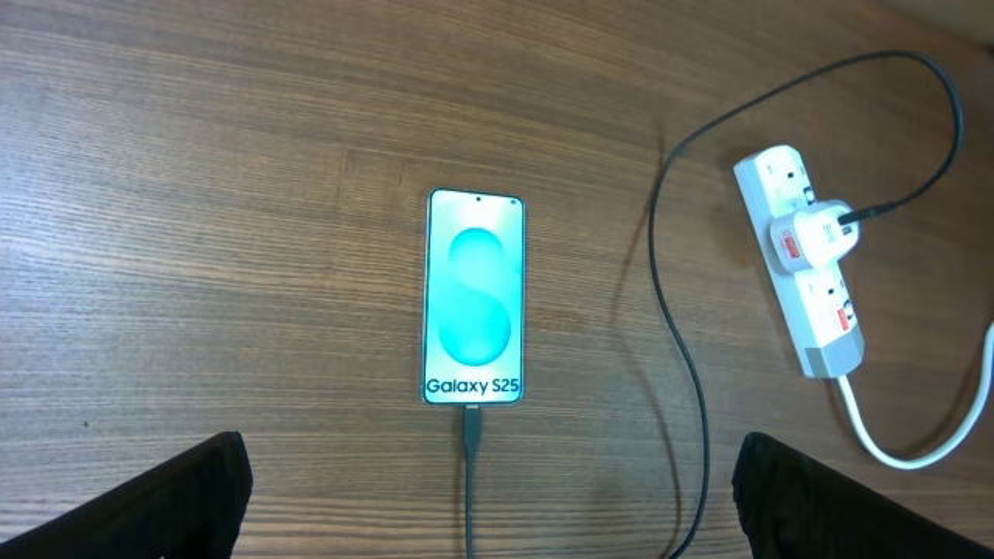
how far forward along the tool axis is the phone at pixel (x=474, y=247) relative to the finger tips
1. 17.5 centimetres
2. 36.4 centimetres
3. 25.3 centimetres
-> 3.
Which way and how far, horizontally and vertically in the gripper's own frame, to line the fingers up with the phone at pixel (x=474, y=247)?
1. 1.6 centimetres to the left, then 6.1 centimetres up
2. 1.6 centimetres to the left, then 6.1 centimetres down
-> 2.
